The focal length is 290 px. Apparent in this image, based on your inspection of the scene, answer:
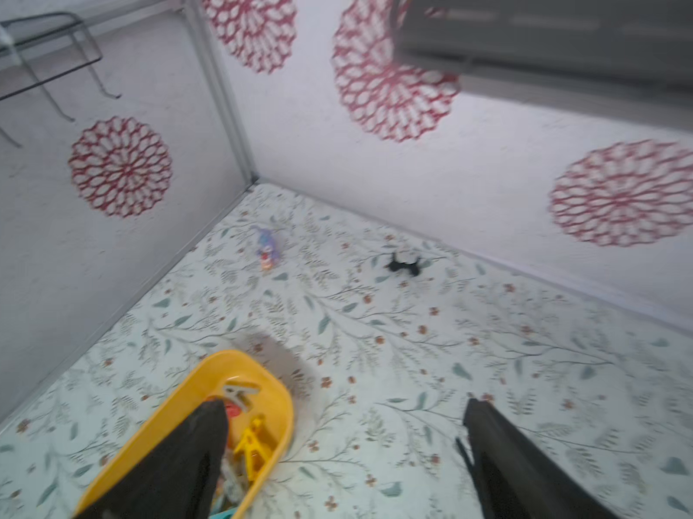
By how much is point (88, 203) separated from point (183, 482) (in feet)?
1.986

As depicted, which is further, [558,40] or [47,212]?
[47,212]

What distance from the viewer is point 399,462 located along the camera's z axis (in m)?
0.391

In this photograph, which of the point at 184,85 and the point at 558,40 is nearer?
the point at 558,40

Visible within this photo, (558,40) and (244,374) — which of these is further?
(244,374)

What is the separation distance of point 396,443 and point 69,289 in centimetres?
60.2

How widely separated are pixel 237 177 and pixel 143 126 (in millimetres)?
256

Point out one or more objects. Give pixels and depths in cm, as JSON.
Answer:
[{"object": "clothespins", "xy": [253, 444], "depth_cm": 39.2}]

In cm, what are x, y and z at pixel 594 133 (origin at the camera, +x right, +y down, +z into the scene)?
(33.6, -15.9, 39.4)

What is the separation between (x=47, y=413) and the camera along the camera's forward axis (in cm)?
45.8

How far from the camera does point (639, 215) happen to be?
434 millimetres

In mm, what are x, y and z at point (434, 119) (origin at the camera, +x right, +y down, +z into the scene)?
(144, -214, 474)

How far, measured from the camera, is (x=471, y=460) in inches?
15.11

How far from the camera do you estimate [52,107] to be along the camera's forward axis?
0.420 metres

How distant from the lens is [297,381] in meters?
0.463

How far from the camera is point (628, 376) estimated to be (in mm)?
434

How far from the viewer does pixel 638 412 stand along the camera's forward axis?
0.405 metres

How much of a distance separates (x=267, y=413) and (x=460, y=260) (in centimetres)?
42.8
